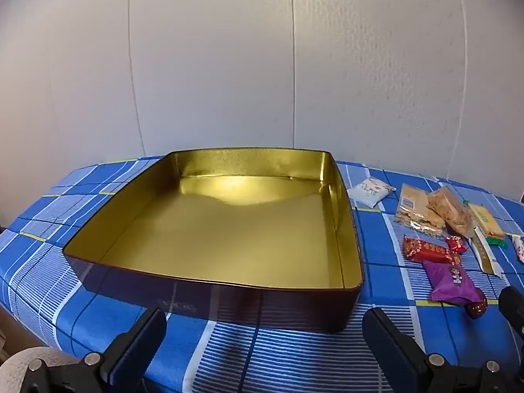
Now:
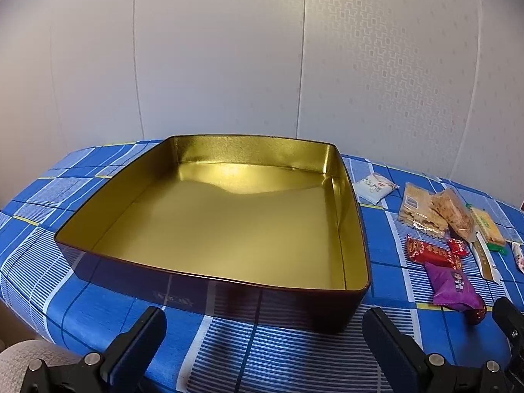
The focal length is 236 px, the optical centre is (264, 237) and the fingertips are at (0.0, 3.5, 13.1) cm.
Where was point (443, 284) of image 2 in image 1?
[441, 279]
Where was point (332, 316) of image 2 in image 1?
[330, 315]
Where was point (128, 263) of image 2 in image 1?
[135, 273]
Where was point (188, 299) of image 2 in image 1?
[191, 305]
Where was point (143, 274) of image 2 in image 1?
[149, 282]
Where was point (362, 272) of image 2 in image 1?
[356, 271]
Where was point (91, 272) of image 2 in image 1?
[99, 283]
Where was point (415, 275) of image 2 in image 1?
[413, 273]
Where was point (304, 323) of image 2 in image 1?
[304, 323]
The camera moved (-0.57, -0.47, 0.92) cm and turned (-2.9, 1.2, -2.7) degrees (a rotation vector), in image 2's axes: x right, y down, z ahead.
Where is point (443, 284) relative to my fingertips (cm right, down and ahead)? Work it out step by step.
Same point in image 1: (441, 279)
Lens distortion: too large to triangulate
Depth ≈ 16.6 cm
Right of the camera ≈ 16.4 cm
Down from the camera ≈ 4.2 cm
From the fingertips = (right, down, depth) - fingertips = (16.4, 4.2, 16.6) - (0.0, 3.5, 13.1) = (16.4, 0.7, 3.5) cm
Is that point where the fingertips would close? no
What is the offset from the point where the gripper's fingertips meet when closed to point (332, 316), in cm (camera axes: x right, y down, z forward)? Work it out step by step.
Same point in image 1: (330, 315)
Lens distortion: small
With the camera's turn undone = (330, 315) rotated by (2.9, -1.2, 2.7) degrees = (320, 304)
Disparity in x = 320 - 332 = -12 px
Pixels from centre = 320 - 264 = 56 px
Depth = (focal length · move right - pixels from centre · move ahead) / disparity = (236 · (-0.57) - 56 · 0.92) / (-12) = (-134.52 - 51.52) / (-12) = -186.04 / (-12) = 15.5 cm
Right of the camera ≈ 4.8 cm
Down from the camera ≈ 5.6 cm
From the fingertips = (right, down, depth) - fingertips = (4.8, 5.6, 15.5) - (0.0, 3.5, 13.1) = (4.8, 2.1, 2.4) cm
Is that point where the fingertips would close? no
